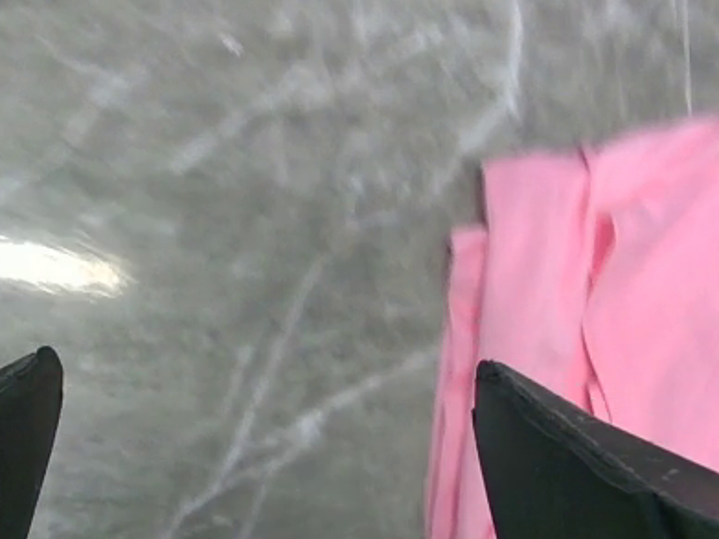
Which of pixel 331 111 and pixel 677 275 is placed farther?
pixel 677 275

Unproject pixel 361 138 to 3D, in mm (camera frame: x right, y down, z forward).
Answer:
(0, -63, 350)

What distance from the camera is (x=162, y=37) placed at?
0.322m

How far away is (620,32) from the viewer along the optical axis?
0.409m

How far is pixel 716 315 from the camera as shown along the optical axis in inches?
15.10

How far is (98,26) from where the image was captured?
0.313 meters

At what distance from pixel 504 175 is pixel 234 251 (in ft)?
0.445

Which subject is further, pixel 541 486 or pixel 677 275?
pixel 677 275

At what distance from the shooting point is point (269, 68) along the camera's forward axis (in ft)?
1.108

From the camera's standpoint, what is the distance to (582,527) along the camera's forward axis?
95 millimetres

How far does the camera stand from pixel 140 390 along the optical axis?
0.302 metres

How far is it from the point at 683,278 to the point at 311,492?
8.62 inches

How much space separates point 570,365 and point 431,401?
0.073 m

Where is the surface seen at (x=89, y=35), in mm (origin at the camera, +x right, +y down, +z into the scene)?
(-120, -104, 311)

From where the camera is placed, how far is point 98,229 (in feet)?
0.995

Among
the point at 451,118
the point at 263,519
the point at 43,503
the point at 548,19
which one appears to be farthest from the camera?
the point at 548,19

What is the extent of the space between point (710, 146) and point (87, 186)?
1.077 feet

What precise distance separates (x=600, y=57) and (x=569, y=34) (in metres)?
0.022

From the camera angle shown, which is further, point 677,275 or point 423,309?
point 677,275

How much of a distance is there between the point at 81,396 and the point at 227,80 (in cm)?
15.6

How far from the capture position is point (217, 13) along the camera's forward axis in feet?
1.090

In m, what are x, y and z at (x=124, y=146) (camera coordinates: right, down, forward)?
(-0.104, -0.054, 0.311)

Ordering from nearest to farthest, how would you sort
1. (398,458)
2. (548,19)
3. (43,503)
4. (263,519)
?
(43,503), (263,519), (398,458), (548,19)
